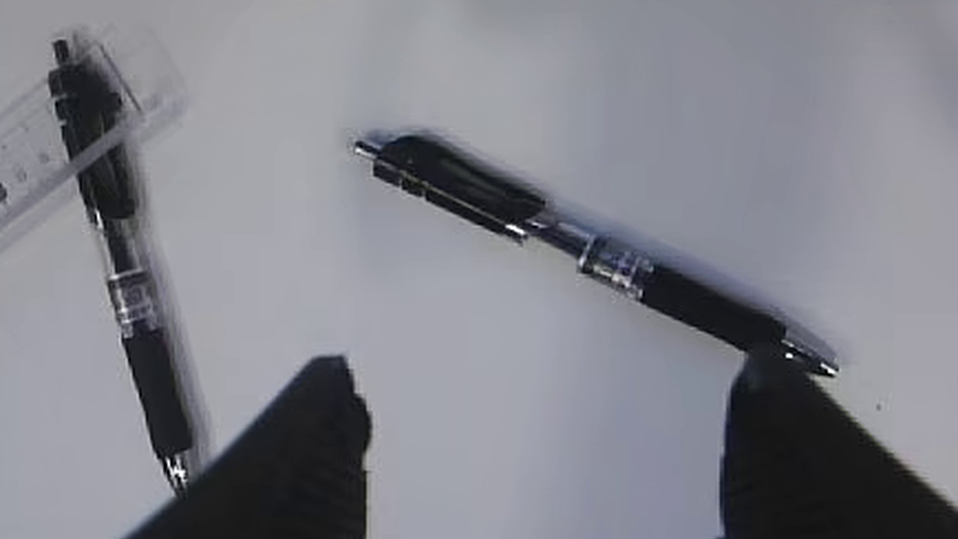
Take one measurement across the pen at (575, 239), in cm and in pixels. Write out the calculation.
True size ~ 14.6 cm
Edge pixels: (367, 140), (835, 363)
Size in the image = sqrt((835 - 367)**2 + (363 - 140)**2) = 518 px
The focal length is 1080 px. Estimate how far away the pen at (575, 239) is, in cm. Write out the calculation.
Depth = focal length * true size / size in the image = 1080 * 14.6 / 518 = 30.4 cm
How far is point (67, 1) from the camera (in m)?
0.345
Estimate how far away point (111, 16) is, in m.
0.341
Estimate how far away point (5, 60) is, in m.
0.352
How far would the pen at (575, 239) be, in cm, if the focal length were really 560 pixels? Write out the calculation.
Depth = focal length * true size / size in the image = 560 * 14.6 / 518 = 15.8 cm
